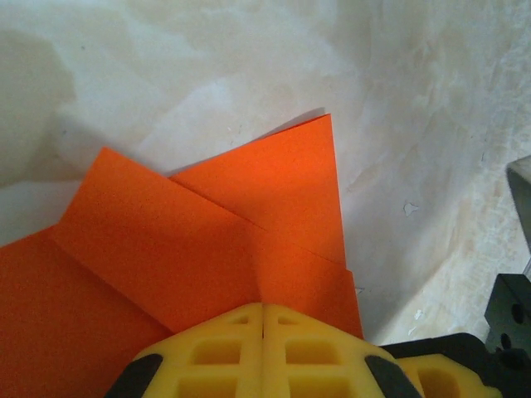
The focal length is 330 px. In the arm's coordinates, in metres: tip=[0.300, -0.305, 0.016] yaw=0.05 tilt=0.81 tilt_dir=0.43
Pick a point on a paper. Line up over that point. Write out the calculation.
Paper: pixel (150, 254)
Spot straight below the gripper: (258, 318)
Gap right in the picture ≈ -0.031 m
Gap up in the picture ≈ 0.027 m
Picture right, in the arm's axes = (cos(yaw), sin(yaw)) = (cos(0.05), sin(0.05)) = (0.999, 0.050)
Picture up, in the arm's axes = (-sin(yaw), cos(yaw)) = (-0.050, 0.999)
Move = gap right × picture right + gap up × picture up = -0.031 × (0.999, 0.050) + 0.027 × (-0.050, 0.999) = (-0.032, 0.025) m
Goal = tip + move = (0.300, -0.305) + (-0.032, 0.025) = (0.268, -0.280) m
Distance to move = √((-0.032)² + 0.025²) = 0.041 m
Lined up before moving (within 0.02 m)? 0.041 ≥ 0.02, so no
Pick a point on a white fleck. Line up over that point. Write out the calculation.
White fleck: pixel (410, 207)
Spot straight below the gripper: (258, 318)
Gap right in the picture ≈ 0.098 m
Gap up in the picture ≈ 0.019 m
Picture right, in the arm's axes = (cos(yaw), sin(yaw)) = (cos(0.05), sin(0.05)) = (0.999, 0.050)
Picture up, in the arm's axes = (-sin(yaw), cos(yaw)) = (-0.050, 0.999)
Move = gap right × picture right + gap up × picture up = 0.098 × (0.999, 0.050) + 0.019 × (-0.050, 0.999) = (0.097, 0.024) m
Goal = tip + move = (0.300, -0.305) + (0.097, 0.024) = (0.397, -0.281) m
Distance to move = √(0.097² + 0.024²) = 0.100 m
Lined up before moving (within 0.02 m)? 0.100 ≥ 0.02, so no
